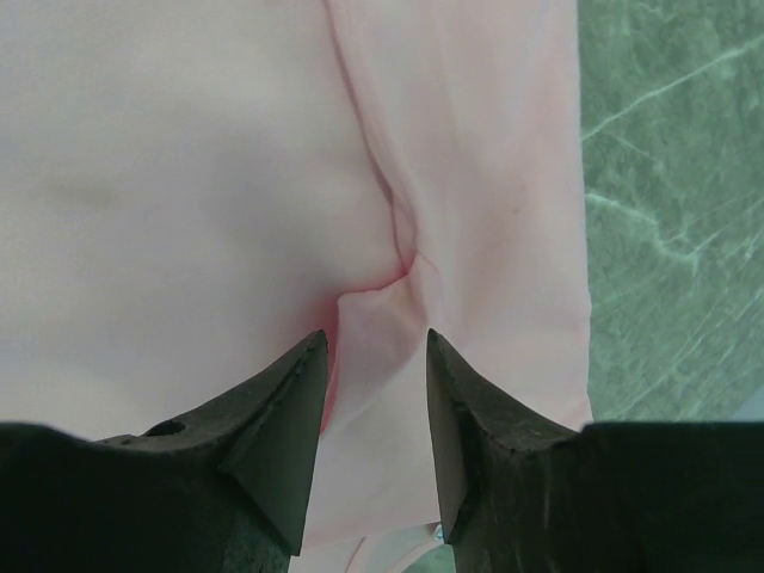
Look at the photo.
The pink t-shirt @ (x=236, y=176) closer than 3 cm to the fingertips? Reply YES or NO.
NO
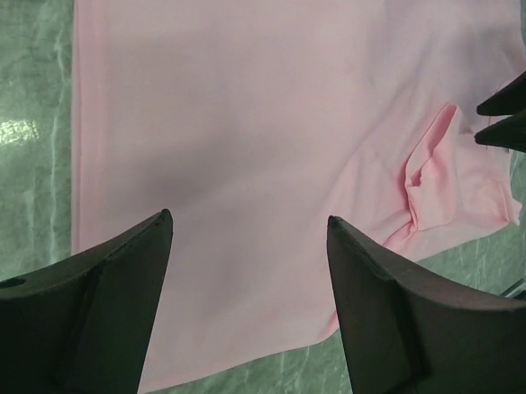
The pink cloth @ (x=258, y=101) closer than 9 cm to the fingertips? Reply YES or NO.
NO
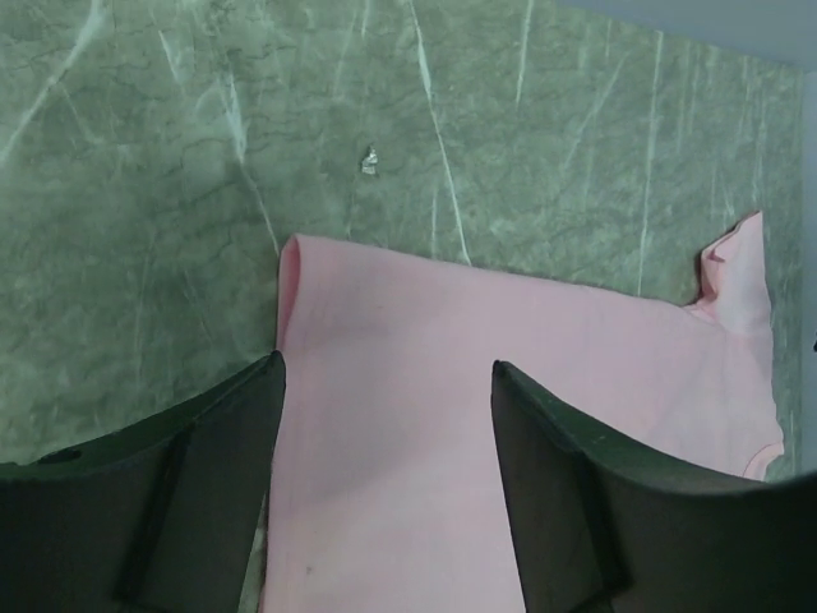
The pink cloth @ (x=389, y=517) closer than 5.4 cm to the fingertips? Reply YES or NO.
NO
